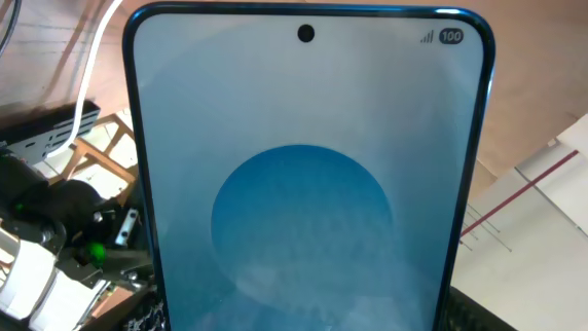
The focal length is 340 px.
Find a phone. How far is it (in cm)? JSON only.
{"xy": [307, 104], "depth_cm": 7.1}
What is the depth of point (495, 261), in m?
2.544
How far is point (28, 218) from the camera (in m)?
0.372
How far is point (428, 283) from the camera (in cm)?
8.2
